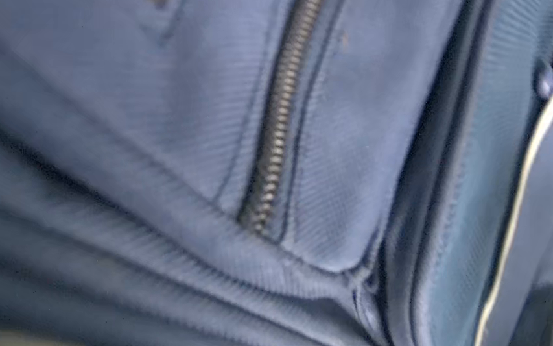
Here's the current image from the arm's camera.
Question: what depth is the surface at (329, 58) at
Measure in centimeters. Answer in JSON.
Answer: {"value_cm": 8.1}

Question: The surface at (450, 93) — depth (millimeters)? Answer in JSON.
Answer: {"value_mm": 107}

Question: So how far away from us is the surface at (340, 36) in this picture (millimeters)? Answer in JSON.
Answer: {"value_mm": 83}

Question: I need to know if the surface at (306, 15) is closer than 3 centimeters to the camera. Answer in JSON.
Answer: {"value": false}

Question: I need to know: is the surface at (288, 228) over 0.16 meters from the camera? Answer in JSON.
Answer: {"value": false}

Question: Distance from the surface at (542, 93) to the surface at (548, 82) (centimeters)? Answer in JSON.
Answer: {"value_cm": 0.4}

